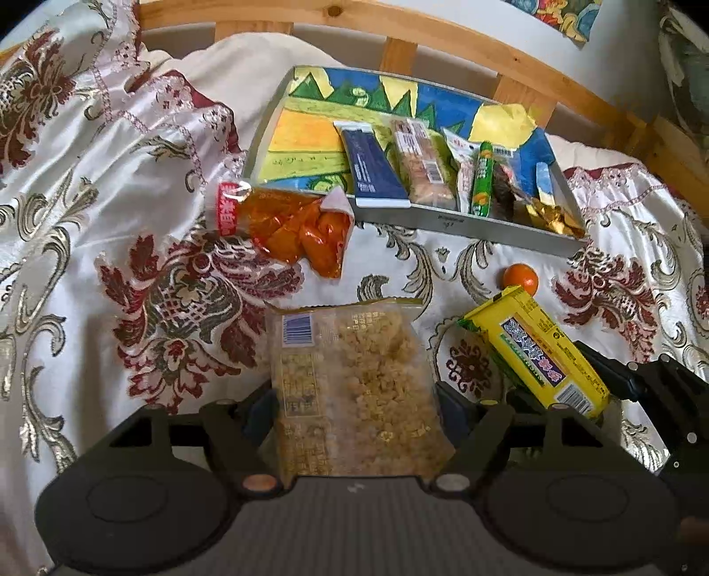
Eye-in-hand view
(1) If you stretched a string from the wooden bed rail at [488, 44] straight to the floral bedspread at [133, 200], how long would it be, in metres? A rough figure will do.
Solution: 0.50
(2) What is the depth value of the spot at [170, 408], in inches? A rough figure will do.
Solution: 6
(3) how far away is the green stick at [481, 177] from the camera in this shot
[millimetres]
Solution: 294
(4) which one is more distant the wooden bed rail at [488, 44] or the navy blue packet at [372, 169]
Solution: wooden bed rail
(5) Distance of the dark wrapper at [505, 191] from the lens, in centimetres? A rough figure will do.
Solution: 30
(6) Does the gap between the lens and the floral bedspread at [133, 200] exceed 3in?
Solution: yes
